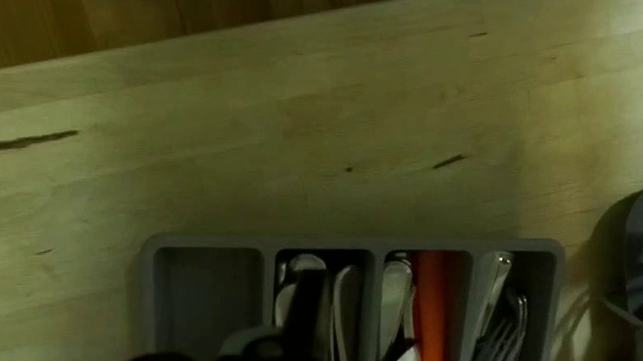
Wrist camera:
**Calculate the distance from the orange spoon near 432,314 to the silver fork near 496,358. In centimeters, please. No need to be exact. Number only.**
5

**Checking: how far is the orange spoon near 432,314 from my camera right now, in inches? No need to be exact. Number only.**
15

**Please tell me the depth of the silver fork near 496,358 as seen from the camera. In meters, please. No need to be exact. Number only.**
0.39

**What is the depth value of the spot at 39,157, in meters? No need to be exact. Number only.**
0.37

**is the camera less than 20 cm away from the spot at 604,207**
no

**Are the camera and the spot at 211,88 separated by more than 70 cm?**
no

